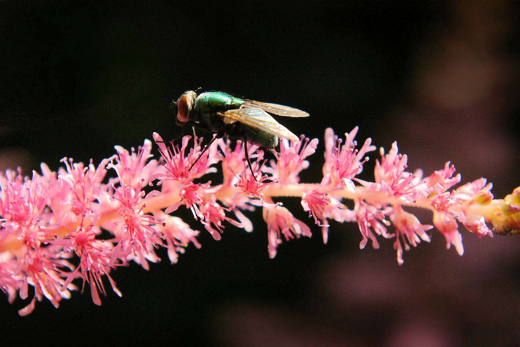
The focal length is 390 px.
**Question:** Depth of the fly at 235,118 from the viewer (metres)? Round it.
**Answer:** 0.03

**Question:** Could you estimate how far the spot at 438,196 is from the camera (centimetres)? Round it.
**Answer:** 3

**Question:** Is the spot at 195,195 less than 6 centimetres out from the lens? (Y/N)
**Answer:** Y

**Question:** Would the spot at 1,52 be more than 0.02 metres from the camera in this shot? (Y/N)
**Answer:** Y

